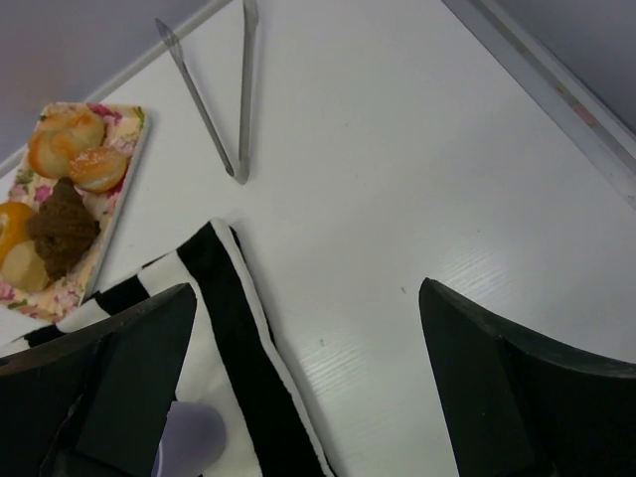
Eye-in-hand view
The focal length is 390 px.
Q: Which is at less depth: the spot at (x=105, y=96) or the spot at (x=79, y=375)?
A: spot at (x=79, y=375)
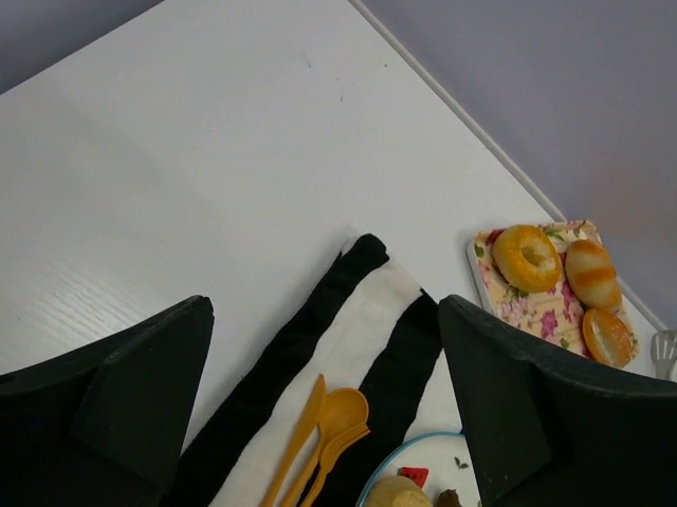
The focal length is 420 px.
Q: Which is at less depth: the spot at (x=488, y=270) or the spot at (x=291, y=259)?
A: spot at (x=291, y=259)
